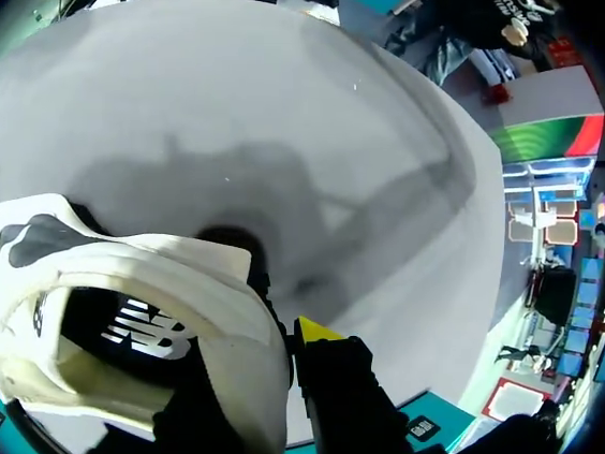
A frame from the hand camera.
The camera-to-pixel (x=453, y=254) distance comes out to 0.317 meters.
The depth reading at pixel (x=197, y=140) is 0.168 meters.
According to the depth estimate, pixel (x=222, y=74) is 0.174 meters from the camera.
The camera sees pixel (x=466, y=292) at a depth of 0.349 meters.
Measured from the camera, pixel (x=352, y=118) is 0.232 meters away.
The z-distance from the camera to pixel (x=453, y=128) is 0.334 meters.
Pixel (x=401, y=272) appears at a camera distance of 0.261 meters.
